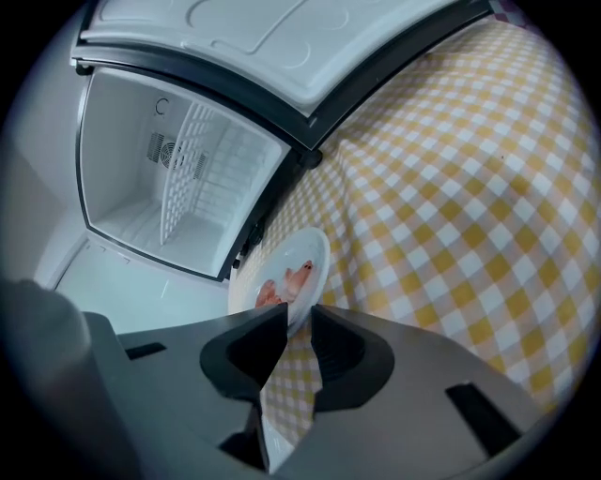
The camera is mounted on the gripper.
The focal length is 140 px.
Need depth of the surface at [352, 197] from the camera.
~11.6 centimeters

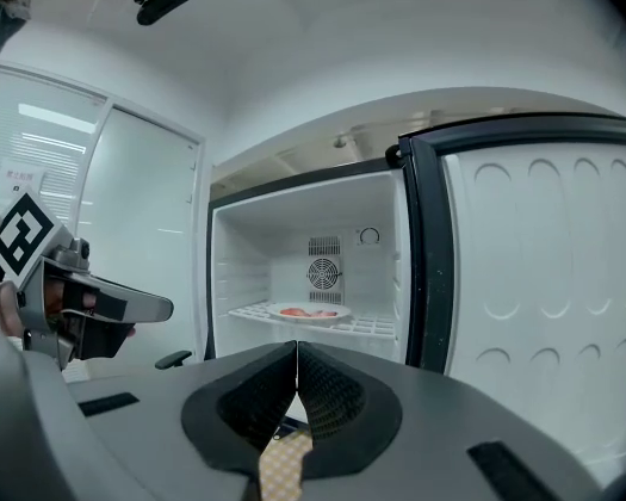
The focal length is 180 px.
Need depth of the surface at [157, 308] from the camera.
~12.4 centimeters

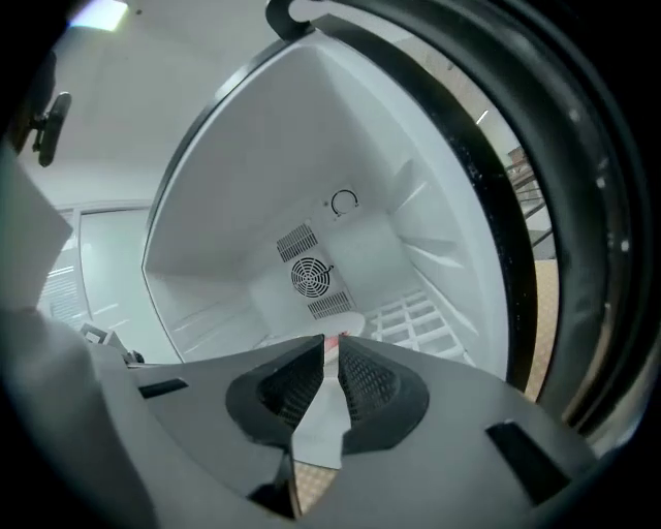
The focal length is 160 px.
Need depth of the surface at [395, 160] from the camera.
~7.6 centimeters

